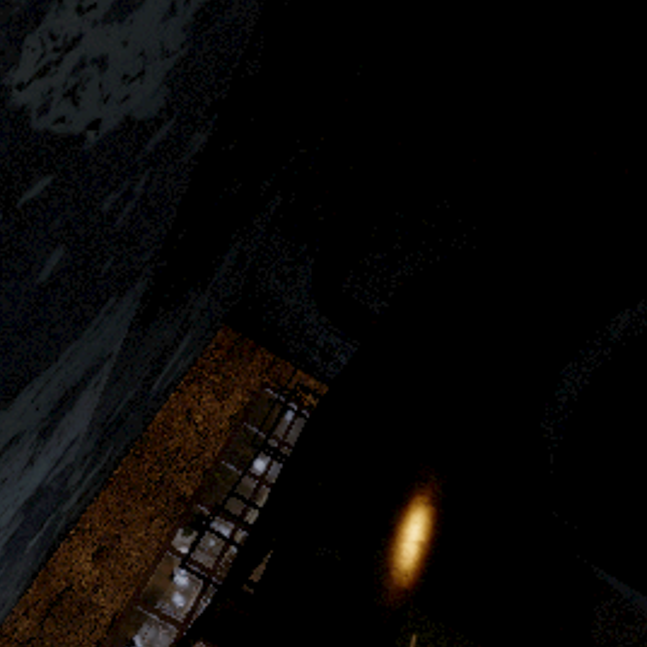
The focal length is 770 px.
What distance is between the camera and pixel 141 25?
4.56 metres

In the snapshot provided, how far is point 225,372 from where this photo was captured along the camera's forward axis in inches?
855

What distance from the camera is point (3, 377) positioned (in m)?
6.48

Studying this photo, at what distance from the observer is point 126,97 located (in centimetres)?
508

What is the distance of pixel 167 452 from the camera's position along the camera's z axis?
64.5ft

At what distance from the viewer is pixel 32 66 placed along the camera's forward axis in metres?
3.74

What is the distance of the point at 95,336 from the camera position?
856 centimetres

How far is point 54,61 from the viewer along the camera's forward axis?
3900 mm

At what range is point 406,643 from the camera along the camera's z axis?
8.86m
